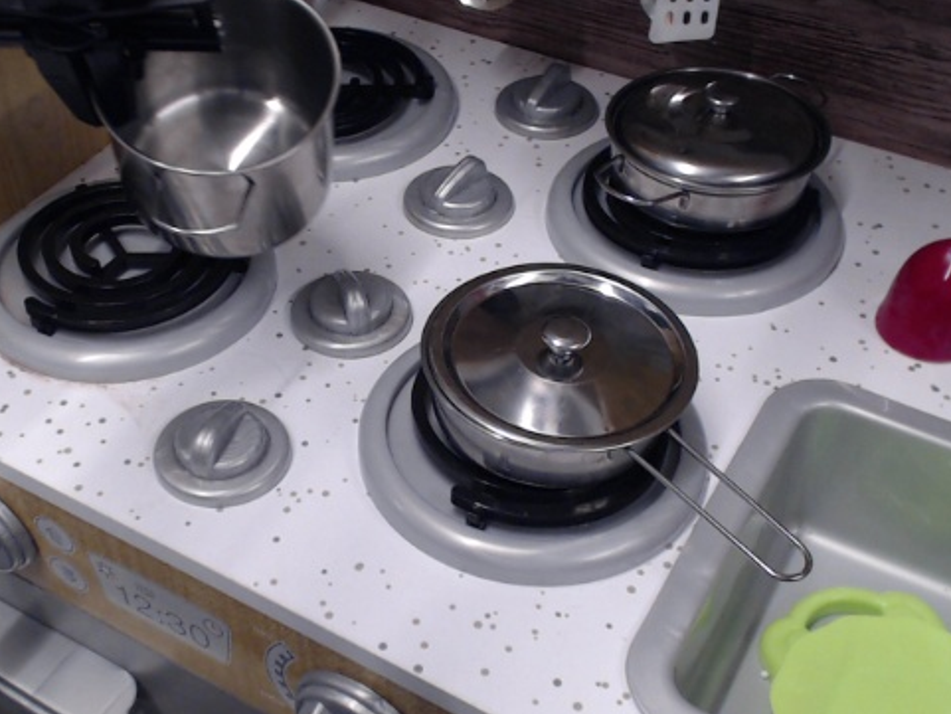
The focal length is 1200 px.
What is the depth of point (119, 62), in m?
0.446
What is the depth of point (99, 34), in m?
0.443
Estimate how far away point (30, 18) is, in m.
0.439
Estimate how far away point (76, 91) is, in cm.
46.4
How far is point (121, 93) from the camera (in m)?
0.465
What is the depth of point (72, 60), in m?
0.456
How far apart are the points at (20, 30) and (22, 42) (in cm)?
0.9
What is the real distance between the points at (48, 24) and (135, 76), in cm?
3.5
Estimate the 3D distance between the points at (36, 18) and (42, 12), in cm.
1.4
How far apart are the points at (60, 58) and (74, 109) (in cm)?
3.3
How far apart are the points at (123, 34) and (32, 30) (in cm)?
3.4
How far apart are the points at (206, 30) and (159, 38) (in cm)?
1.9
